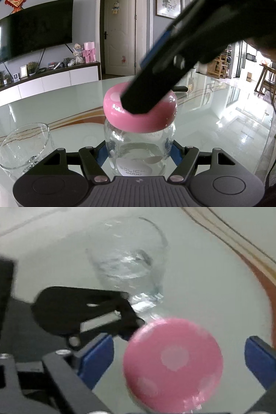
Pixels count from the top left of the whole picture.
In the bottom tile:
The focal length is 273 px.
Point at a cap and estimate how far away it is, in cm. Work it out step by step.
Position in the image: (173, 366)
Edge pixels: (122, 365), (223, 365)
Apparent span = 223 - 122 = 101 px
Real span: about 7.7 cm
Depth = focal length * real span / apparent span = 273 * 7.7 / 101 = 20.8 cm
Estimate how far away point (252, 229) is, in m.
0.542
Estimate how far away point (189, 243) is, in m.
0.505
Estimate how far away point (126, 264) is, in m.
0.416
